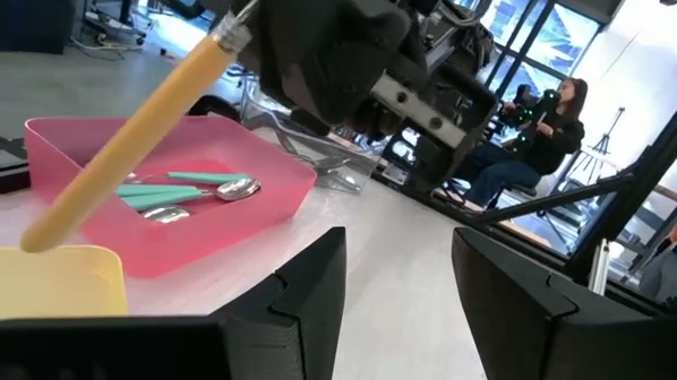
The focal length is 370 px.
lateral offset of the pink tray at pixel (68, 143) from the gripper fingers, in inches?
left: 12.3 inches

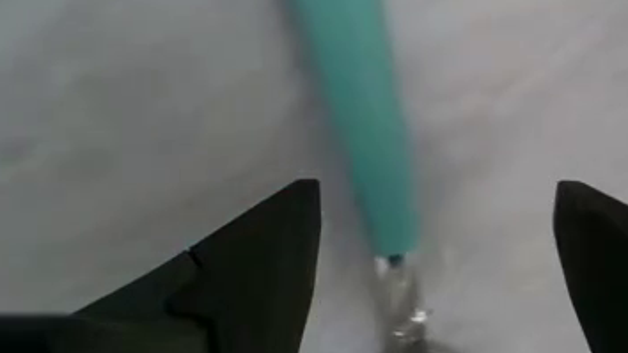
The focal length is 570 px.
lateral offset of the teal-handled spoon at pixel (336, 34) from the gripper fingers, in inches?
left: 0.8 inches

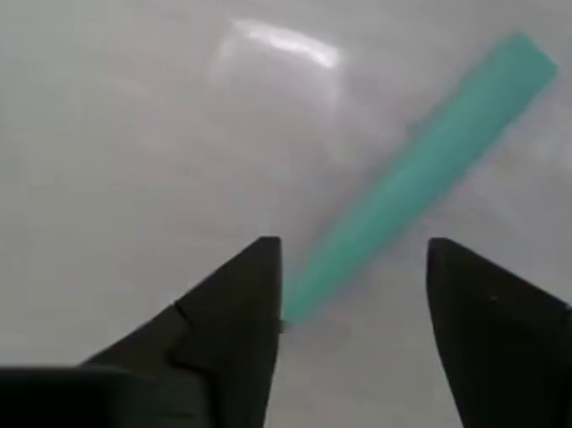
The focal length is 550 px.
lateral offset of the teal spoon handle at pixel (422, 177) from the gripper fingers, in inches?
right: 1.1 inches

